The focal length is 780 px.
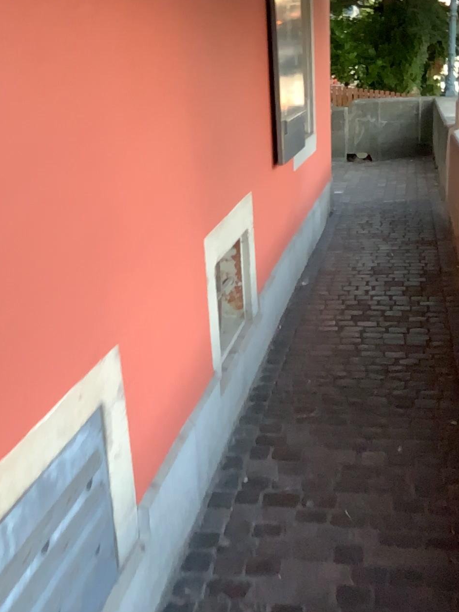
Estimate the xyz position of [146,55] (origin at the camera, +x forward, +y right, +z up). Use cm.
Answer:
(209, -22, 66)

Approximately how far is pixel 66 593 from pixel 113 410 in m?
0.40

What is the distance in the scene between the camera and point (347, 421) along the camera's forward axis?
304 cm

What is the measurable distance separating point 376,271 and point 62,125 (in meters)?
3.66

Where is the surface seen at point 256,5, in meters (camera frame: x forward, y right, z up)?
(3.66, 0.12, 1.40)

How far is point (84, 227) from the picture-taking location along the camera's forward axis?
5.41 feet

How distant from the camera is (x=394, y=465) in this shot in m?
2.68

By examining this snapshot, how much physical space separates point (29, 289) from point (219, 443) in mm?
1533

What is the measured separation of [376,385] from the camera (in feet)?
11.0

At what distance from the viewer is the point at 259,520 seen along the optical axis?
2.43 metres

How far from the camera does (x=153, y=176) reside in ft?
6.97

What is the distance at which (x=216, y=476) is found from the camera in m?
2.69

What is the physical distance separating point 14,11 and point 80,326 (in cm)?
61

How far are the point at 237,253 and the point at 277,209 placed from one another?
117cm

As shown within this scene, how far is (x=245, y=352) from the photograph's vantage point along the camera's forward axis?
3.45 metres

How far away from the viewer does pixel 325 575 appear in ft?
7.03

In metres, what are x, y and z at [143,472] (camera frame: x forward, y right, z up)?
(2.01, -0.22, -0.43)

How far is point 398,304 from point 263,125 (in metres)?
1.25
